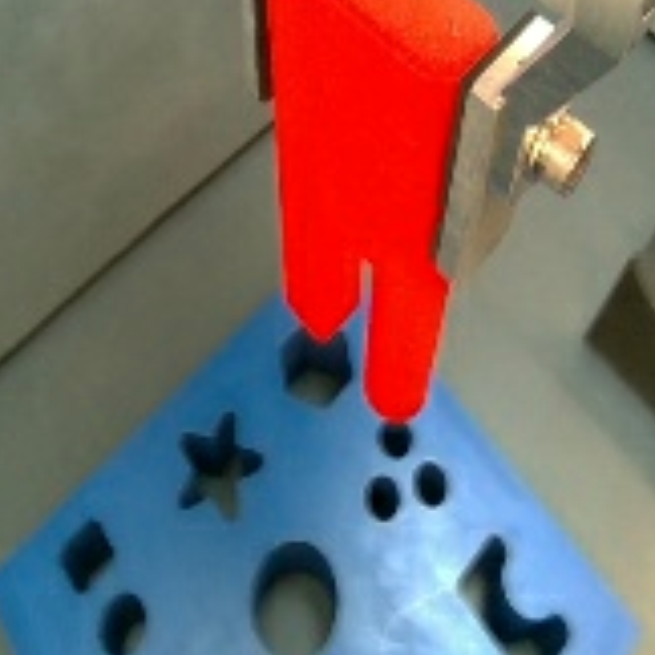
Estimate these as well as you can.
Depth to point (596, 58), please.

9.9 centimetres

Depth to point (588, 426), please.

41.1 centimetres

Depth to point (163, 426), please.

35.1 centimetres

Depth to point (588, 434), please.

40.9 centimetres

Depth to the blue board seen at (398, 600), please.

32.0 centimetres

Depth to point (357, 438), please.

35.1 centimetres

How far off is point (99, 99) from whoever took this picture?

41.8 centimetres

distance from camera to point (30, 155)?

40.2 centimetres

